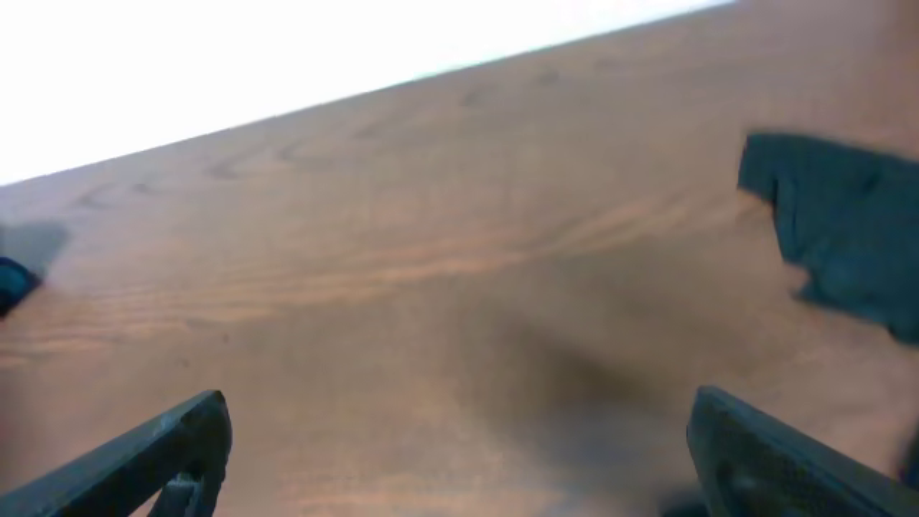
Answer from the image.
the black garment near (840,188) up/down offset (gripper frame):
down by 2.6 centimetres
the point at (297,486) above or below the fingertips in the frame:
below
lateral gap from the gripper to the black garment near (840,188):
right by 28.7 centimetres
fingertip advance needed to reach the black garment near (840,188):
26.6 centimetres
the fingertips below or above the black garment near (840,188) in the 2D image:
below
